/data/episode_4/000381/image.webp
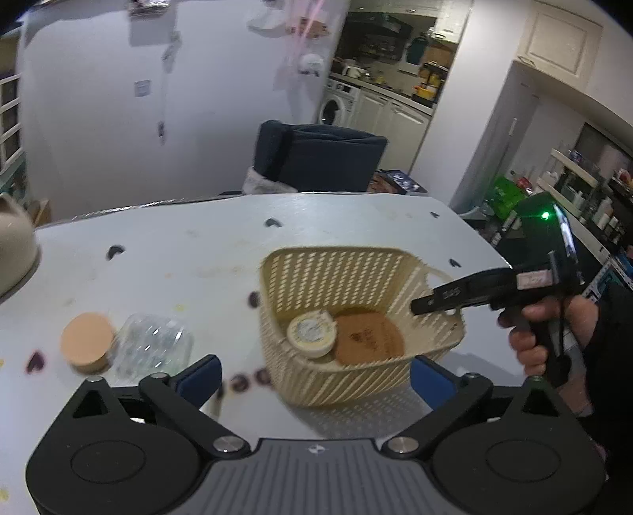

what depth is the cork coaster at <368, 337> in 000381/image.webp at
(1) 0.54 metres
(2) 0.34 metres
(2) 0.34 metres
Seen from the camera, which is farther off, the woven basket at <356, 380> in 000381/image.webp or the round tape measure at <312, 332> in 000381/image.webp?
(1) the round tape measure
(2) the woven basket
(1) the round tape measure
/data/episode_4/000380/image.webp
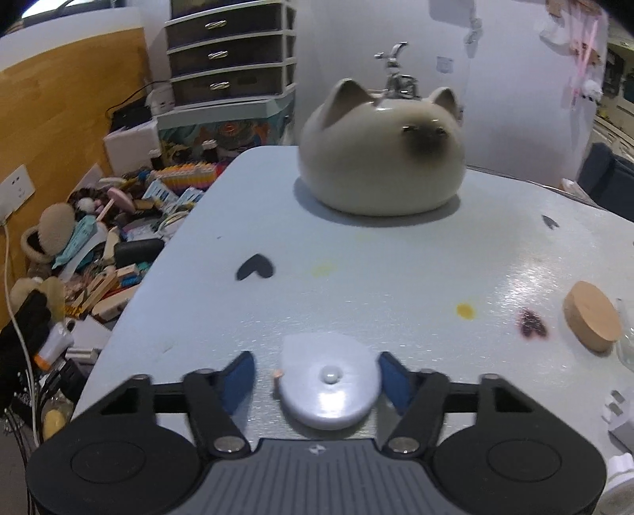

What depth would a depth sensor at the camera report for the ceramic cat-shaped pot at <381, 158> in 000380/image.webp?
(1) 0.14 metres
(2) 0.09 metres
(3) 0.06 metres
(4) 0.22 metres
(4) 0.22 metres
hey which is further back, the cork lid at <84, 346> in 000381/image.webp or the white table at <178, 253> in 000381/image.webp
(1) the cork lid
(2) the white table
(2) the white table
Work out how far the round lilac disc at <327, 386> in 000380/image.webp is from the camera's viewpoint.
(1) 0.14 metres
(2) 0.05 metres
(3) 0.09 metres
(1) 0.14 metres
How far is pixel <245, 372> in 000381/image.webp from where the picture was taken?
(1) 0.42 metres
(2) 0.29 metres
(2) 0.29 metres
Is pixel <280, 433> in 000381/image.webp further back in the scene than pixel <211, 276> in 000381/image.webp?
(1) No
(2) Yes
(1) No
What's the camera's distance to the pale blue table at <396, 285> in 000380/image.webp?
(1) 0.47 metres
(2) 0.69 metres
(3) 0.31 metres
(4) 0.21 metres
(4) 0.21 metres
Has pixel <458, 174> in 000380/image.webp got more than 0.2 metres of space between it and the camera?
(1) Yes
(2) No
(1) Yes
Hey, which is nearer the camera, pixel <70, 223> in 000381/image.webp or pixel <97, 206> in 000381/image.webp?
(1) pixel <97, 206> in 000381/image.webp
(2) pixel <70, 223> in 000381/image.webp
(2) pixel <70, 223> in 000381/image.webp
